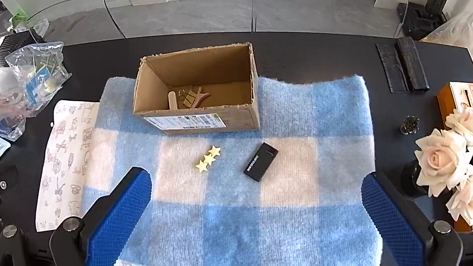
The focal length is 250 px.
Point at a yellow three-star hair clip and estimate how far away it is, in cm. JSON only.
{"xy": [208, 159], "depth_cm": 44.8}
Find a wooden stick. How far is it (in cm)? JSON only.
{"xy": [172, 100], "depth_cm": 50.0}
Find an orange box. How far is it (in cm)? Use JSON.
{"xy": [464, 94], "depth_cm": 43.7}
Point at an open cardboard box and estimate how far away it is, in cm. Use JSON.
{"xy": [205, 120], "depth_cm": 40.6}
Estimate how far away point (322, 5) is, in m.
0.629
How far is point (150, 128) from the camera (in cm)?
48.7
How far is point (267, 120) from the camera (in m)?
0.480
